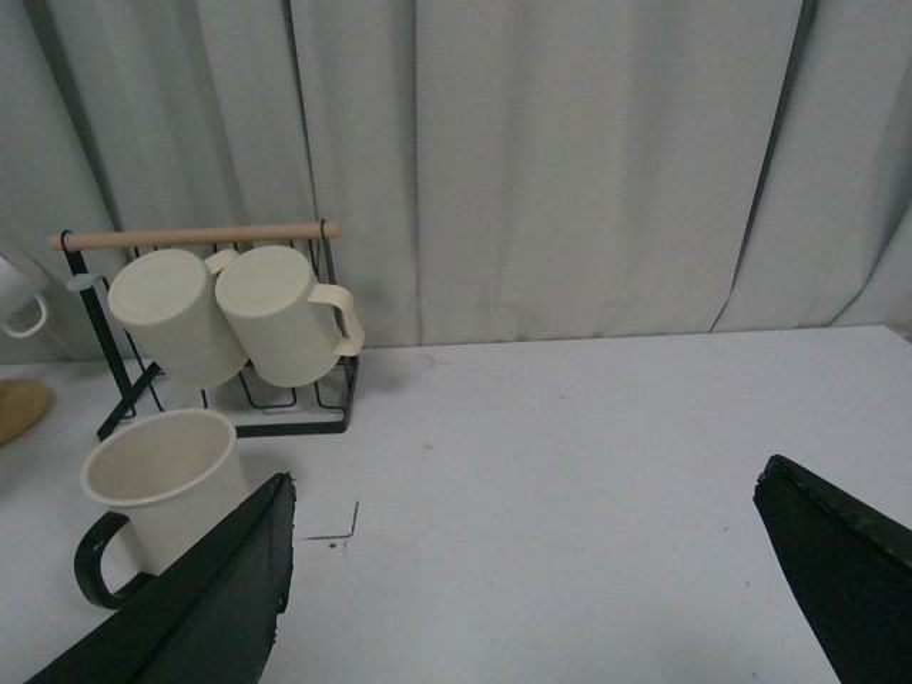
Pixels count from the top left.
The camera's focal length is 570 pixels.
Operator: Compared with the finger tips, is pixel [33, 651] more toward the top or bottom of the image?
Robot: bottom
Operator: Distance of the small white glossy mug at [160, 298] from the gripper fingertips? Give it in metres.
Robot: around 0.398 m
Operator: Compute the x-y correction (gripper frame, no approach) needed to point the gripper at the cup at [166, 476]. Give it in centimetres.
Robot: left 22.4 cm; down 22.1 cm
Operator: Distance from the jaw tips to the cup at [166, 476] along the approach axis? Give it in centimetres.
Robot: around 23.8 cm
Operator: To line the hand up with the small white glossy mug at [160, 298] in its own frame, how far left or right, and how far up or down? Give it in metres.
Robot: left 0.230 m; down 0.108 m
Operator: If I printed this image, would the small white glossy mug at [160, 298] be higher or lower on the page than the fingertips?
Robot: higher
